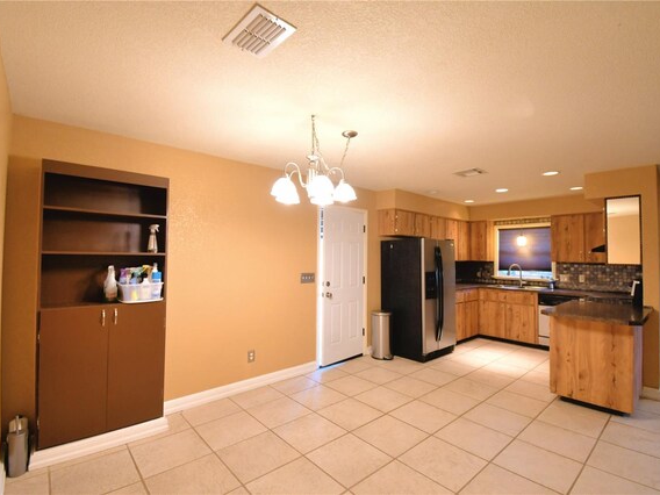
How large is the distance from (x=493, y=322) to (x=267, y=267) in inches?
163

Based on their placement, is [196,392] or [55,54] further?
[196,392]

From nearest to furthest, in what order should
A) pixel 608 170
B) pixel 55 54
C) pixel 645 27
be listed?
pixel 645 27, pixel 55 54, pixel 608 170

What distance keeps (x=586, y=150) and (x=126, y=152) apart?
415 cm

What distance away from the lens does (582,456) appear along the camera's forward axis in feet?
7.67

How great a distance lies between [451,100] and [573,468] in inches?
103

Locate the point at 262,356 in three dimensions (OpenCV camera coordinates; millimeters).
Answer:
(-758, 1221, 3727)

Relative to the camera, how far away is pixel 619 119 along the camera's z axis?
90.9 inches

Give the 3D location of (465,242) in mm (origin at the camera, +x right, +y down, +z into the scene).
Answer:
(2701, -105, 6456)

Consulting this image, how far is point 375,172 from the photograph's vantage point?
3.94m

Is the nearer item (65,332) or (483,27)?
(483,27)

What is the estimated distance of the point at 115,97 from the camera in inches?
86.4

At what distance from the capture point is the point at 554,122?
2.40 m

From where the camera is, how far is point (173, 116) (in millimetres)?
2479

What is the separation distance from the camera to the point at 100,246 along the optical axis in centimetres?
280

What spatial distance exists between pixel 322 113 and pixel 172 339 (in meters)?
2.43

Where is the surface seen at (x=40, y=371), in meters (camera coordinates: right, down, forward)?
(-2.00, 0.85, 2.34)

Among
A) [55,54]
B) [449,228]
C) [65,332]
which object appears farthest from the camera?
[449,228]

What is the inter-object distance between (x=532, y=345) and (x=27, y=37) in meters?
6.47

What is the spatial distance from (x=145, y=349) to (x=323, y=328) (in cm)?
214

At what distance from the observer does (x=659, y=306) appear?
11.0 ft

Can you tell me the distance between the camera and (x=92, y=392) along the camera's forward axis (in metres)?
2.51

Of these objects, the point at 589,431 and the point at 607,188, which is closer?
the point at 589,431
